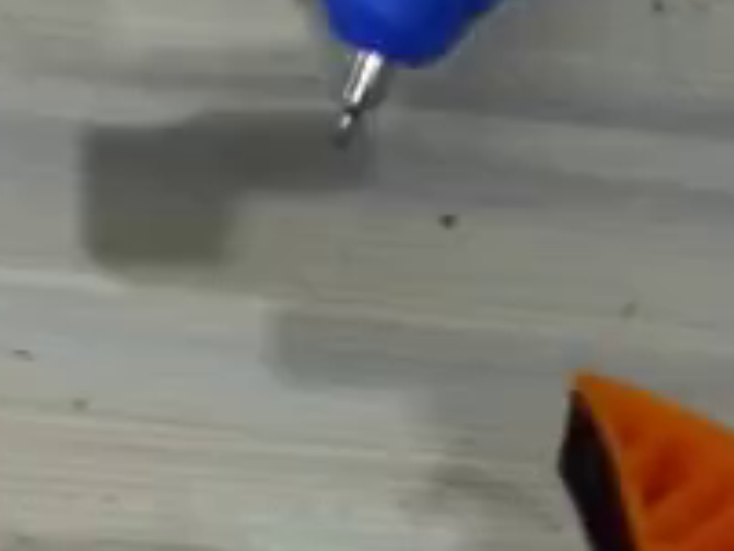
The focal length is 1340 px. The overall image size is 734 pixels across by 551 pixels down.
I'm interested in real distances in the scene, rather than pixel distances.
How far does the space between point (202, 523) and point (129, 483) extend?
0.95 inches

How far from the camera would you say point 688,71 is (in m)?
0.340

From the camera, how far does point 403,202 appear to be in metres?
0.348

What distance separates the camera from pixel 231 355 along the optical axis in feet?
1.184

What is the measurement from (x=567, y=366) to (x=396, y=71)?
9.4 centimetres

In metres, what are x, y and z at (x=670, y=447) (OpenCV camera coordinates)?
(0.035, 0.020, 0.159)

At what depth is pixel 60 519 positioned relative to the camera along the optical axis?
376 mm

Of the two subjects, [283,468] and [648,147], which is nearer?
[648,147]

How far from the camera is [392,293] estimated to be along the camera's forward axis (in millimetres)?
357

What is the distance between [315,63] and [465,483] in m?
0.126

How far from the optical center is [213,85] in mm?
335

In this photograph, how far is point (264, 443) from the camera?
371 millimetres

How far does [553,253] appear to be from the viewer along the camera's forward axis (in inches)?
13.97

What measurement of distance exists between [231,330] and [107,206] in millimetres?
47

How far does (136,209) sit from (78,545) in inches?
4.12

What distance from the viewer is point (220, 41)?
33.1cm

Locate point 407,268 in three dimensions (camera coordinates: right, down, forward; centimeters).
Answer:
(1.0, -0.2, 35.5)

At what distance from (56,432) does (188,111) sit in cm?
10.0

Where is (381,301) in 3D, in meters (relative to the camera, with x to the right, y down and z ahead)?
(0.003, 0.007, 0.357)
